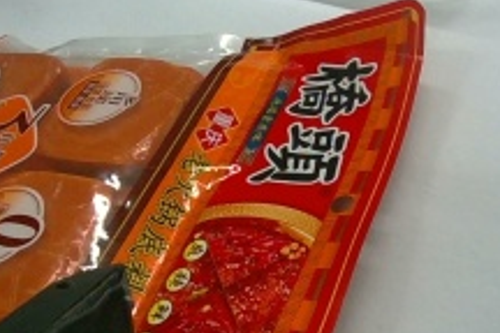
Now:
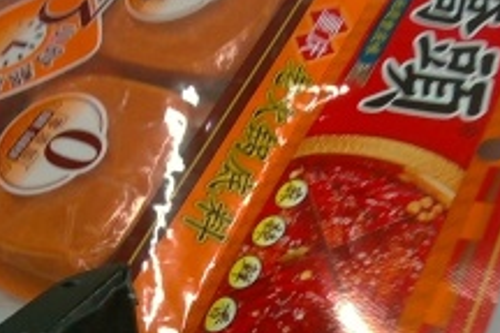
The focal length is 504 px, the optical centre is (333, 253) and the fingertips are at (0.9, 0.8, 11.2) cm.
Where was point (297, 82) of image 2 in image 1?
[199, 165]
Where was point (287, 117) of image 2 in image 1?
[192, 193]
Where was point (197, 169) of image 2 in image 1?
[120, 238]
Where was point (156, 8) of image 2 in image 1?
[83, 115]
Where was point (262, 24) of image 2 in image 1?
[169, 123]
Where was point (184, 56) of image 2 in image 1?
[106, 151]
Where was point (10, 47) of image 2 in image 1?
out of view
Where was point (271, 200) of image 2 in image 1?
[180, 256]
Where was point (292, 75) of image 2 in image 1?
[195, 160]
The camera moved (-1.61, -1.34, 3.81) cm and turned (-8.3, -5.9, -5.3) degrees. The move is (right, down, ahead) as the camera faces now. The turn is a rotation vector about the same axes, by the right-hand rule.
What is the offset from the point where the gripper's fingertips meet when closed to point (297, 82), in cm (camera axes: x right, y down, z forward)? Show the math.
Same point in image 1: (199, 165)
Lens distortion: small
Without the rotation = (199, 165) rotated by (8.3, 5.9, 5.3) degrees = (261, 80)
Parallax in x = 261 − 297 = -36 px
Pixels from centre = 261 − 333 = -72 px
Depth = (focal length × move right − pixels from centre × move ahead) ÷ parallax = (504 × (-1.61) − (-72) × 3.81) ÷ (-36) = (-811.44 − (-274.32)) ÷ (-36) = -537.12 ÷ (-36) = 14.9 cm
Right of the camera = (x − centre x) × depth ÷ focal length = (297 − 333) × 14.9 ÷ 504 = -1.1 cm
Down from the camera = (y − centre y) × depth ÷ focal length = (82 − 253) × 14.9 ÷ 504 = -5.1 cm
From the fingertips = (right, down, depth) − fingertips = (-1.1, -5.1, 14.9) − (0.9, 0.8, 11.2) = (-2.0, -5.9, 3.7) cm
Is that point where the fingertips would close? no
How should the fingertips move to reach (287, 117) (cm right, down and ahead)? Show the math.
Same point in image 1: (192, 193)
Lens distortion: small
Without the rotation = (192, 193) rotated by (8.3, 5.9, 5.3) degrees = (253, 109)
Parallax in x = 253 − 287 = -34 px
Pixels from centre = 253 − 333 = -80 px
Depth = (focal length × move right − pixels from centre × move ahead) ÷ parallax = (504 × (-1.61) − (-80) × 3.81) ÷ (-34) = (-811.44 − (-304.8)) ÷ (-34) = -506.64 ÷ (-34) = 14.9 cm
Right of the camera = (x − centre x) × depth ÷ focal length = (287 − 333) × 14.9 ÷ 504 = -1.4 cm
Down from the camera = (y − centre y) × depth ÷ focal length = (117 − 253) × 14.9 ÷ 504 = -4.0 cm
From the fingertips = (right, down, depth) − fingertips = (-1.4, -4.0, 14.9) − (0.9, 0.8, 11.2) = (-2.3, -4.8, 3.7) cm
Is that point where the fingertips would close? no
